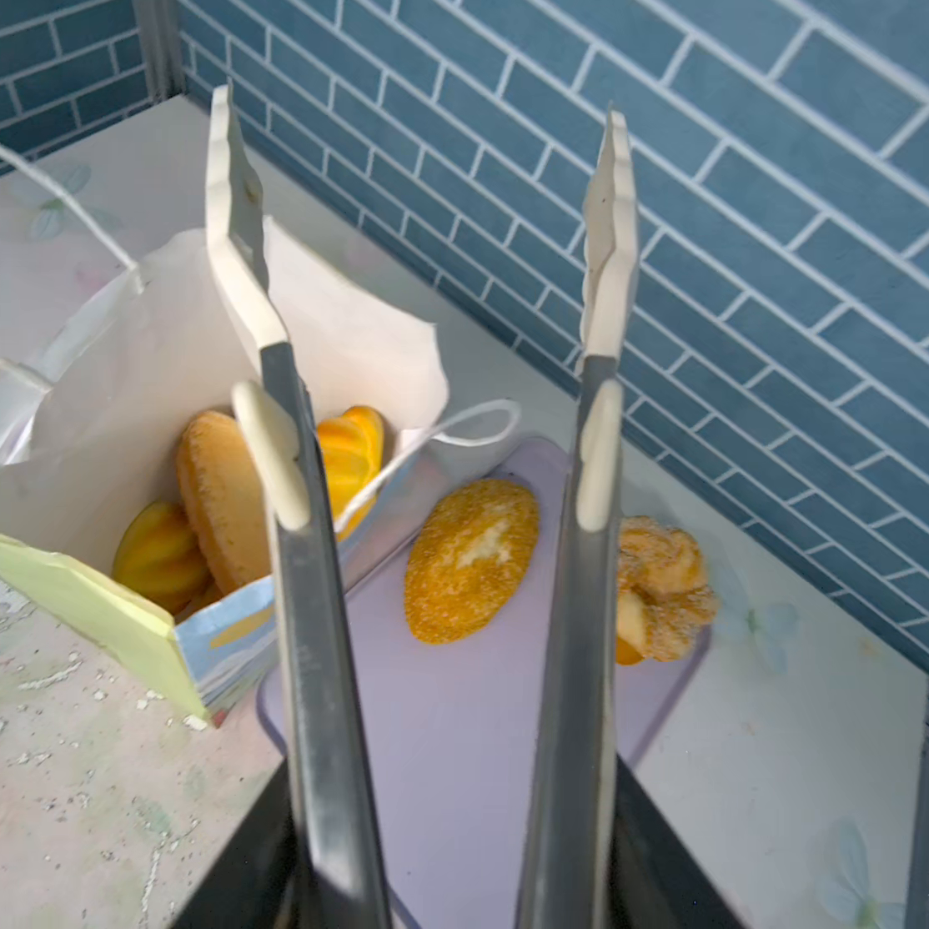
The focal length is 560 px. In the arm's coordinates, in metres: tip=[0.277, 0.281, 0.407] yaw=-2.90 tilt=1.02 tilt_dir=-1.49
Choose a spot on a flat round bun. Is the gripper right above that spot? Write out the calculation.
Flat round bun: at (220, 500)
Spot straight below the gripper: (435, 775)
Offset right in the picture ≈ -0.077 m
Offset up in the picture ≈ 0.162 m
Picture right, in the arm's axes = (cos(yaw), sin(yaw)) = (cos(-2.90), sin(-2.90)) = (-0.971, -0.239)
Picture up, in the arm's axes = (-sin(yaw), cos(yaw)) = (0.239, -0.971)
Move = offset right × picture right + offset up × picture up = -0.077 × (-0.971, -0.239) + 0.162 × (0.239, -0.971) = (0.113, -0.139) m
Target = tip + move = (0.277, 0.281) + (0.113, -0.139) = (0.390, 0.142) m
Length of the move = √(0.113² + (-0.139)²) = 0.179 m
Lined up (within 0.02 m)? 0.179 ≥ 0.02, so no
